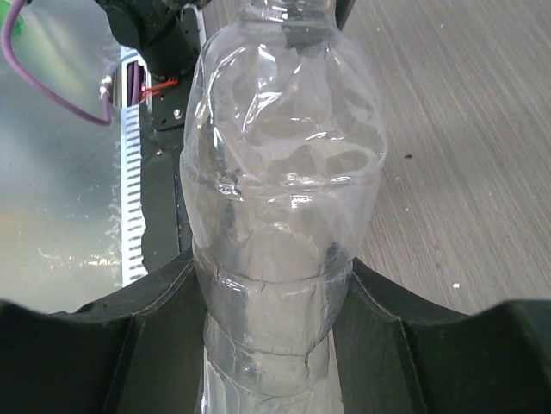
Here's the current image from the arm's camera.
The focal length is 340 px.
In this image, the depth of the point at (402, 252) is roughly 0.31 metres.
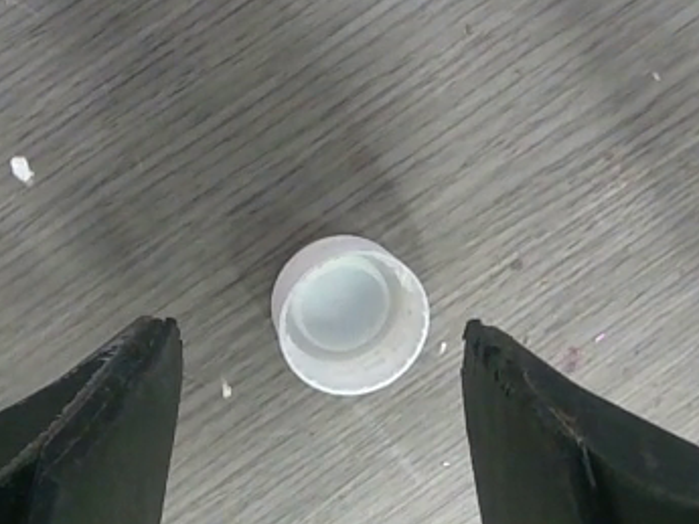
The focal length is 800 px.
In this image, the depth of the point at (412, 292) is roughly 0.17 metres.
